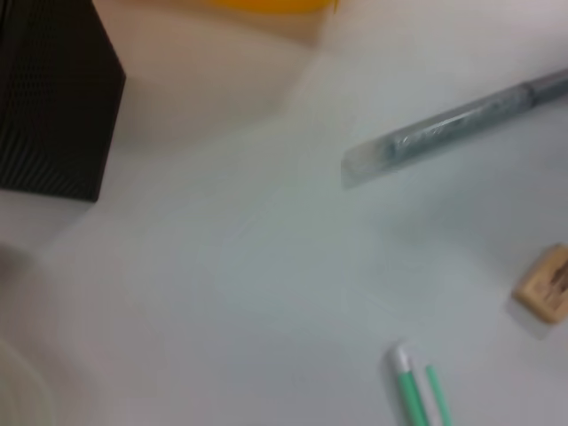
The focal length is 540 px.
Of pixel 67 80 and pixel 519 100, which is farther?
pixel 519 100

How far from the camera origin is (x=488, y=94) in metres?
0.293

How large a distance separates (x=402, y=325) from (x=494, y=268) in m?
0.054

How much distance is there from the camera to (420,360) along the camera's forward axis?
250mm

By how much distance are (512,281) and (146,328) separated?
175 millimetres

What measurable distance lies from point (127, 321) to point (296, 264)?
0.083 m

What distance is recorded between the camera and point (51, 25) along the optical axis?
0.600ft

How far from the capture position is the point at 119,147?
27.5 centimetres

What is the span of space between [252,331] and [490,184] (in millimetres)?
141

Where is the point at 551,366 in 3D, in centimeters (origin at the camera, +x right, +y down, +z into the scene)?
(12.6, 7.0, 25.2)

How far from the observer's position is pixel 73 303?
0.829 feet

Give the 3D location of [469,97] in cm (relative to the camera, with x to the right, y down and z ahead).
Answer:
(10.3, -6.3, 29.2)

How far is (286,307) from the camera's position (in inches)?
10.05

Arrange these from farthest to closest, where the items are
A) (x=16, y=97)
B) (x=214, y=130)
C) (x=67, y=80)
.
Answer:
(x=214, y=130)
(x=67, y=80)
(x=16, y=97)

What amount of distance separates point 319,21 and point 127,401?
0.720ft

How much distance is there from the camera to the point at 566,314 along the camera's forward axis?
249mm

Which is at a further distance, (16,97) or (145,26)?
(145,26)

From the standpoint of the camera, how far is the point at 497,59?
0.300 m

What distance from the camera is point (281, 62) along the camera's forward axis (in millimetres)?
294

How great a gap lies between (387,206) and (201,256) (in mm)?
95

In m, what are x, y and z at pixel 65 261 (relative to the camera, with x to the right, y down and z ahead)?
(-0.101, 0.022, 0.258)

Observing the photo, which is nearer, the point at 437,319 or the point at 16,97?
the point at 16,97

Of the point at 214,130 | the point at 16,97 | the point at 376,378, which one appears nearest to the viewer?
the point at 16,97
